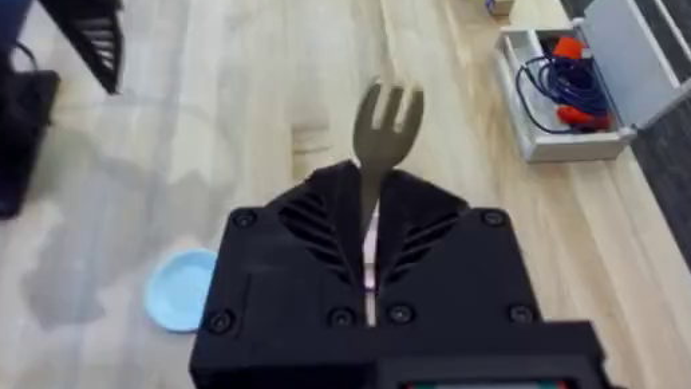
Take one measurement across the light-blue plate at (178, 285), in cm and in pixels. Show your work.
Real size ≈ 7.5 cm
Edge pixels: (166, 329), (188, 250)
Size in the image = √((188 - 166)² + (329 - 250)²) = 82 px
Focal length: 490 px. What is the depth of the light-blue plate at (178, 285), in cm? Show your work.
Depth = focal length × real size / size in the image = 490 × 7.5 / 82 = 44.8 cm
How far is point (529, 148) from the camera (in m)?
0.561
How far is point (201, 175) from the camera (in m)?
0.552
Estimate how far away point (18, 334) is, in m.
0.453
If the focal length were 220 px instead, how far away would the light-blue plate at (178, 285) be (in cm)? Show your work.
Depth = focal length × real size / size in the image = 220 × 7.5 / 82 = 20.1 cm
